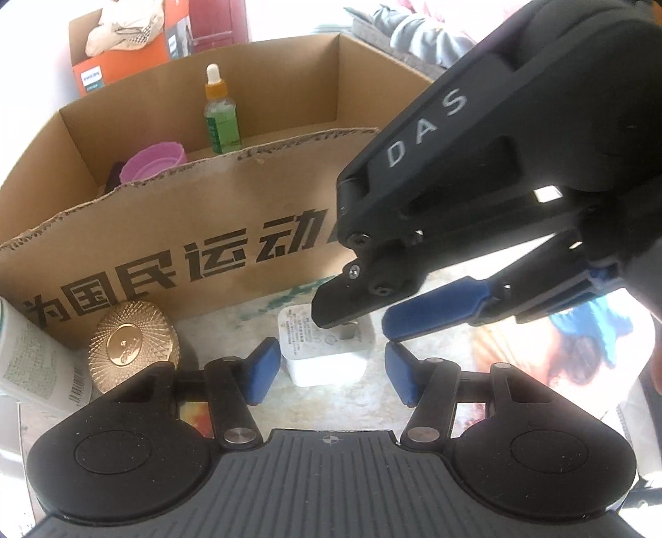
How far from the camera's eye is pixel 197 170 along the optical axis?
102mm

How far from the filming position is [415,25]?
551 mm

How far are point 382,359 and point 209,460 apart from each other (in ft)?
0.429

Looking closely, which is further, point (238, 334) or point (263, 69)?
point (263, 69)

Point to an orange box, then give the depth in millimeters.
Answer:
(132, 66), 738 millimeters

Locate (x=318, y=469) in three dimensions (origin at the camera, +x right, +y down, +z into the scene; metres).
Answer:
(-0.003, 0.039, 0.052)

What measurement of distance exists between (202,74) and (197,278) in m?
0.208

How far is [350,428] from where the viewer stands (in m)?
0.148

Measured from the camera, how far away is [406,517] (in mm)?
39

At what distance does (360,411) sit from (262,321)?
78mm

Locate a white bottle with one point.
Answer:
(35, 364)

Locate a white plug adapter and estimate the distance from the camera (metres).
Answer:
[325, 352], 0.119 metres

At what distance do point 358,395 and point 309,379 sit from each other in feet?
0.115

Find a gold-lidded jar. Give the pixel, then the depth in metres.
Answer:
[135, 346], 0.125 metres

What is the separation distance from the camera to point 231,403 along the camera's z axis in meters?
0.075

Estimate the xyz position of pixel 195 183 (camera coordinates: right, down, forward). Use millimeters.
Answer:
(-52, -34, 106)

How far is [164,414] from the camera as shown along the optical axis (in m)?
0.063

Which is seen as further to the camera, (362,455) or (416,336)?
(416,336)

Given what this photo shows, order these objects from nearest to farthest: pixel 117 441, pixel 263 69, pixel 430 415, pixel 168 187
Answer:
pixel 117 441
pixel 430 415
pixel 168 187
pixel 263 69

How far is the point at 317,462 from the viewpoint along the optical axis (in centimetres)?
5.4

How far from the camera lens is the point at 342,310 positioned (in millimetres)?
102

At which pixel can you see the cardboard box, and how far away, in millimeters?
(215, 232), 131 millimeters
